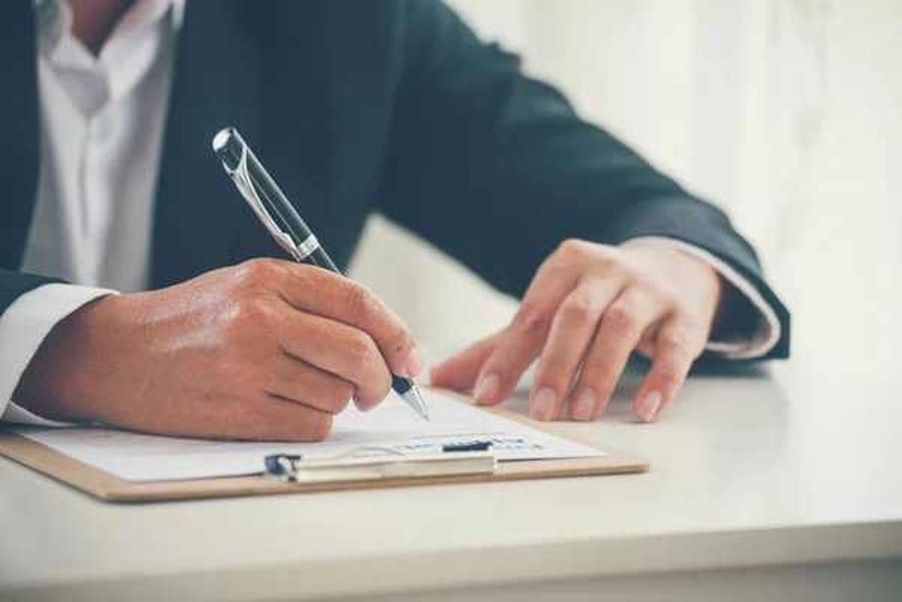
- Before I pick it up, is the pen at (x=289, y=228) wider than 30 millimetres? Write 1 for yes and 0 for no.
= 0
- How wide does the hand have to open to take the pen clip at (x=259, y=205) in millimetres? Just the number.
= 4
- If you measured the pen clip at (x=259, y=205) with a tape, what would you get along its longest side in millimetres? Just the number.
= 44
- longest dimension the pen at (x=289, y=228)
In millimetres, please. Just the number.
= 140
